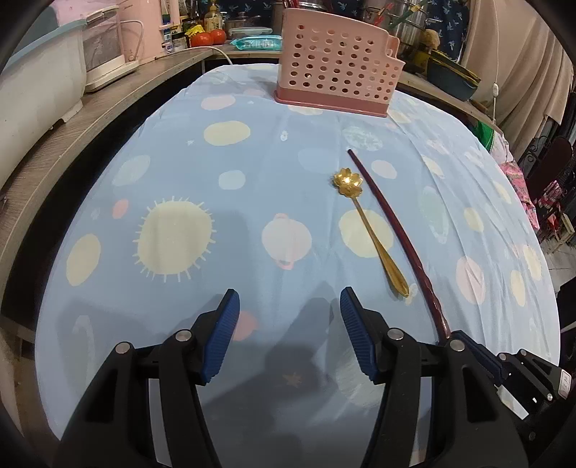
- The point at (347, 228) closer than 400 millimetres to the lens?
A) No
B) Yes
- B
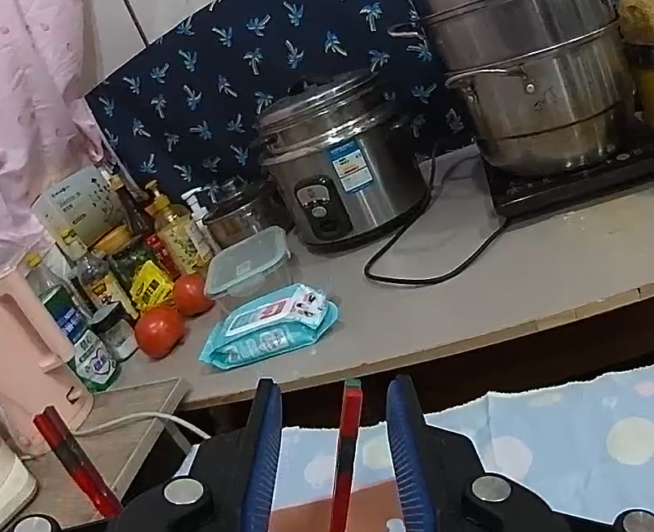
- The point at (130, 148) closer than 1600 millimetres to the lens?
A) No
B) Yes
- B
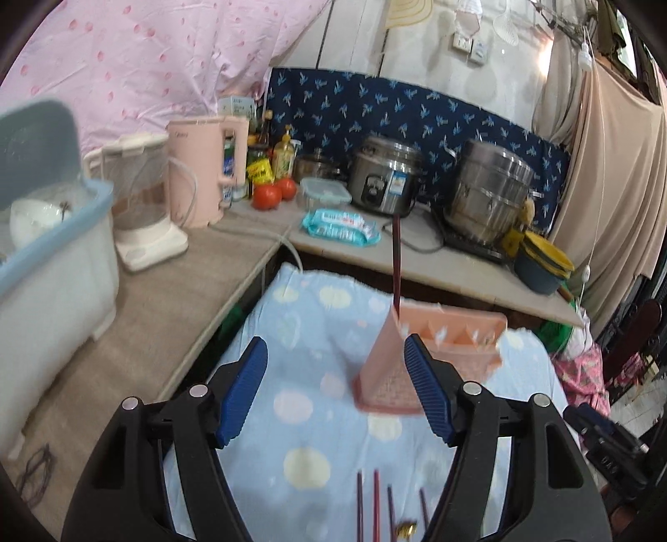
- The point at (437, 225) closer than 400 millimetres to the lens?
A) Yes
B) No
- B
